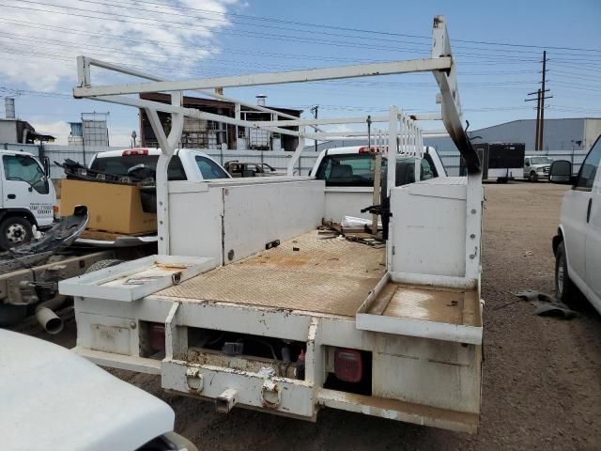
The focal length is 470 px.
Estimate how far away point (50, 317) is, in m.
4.125
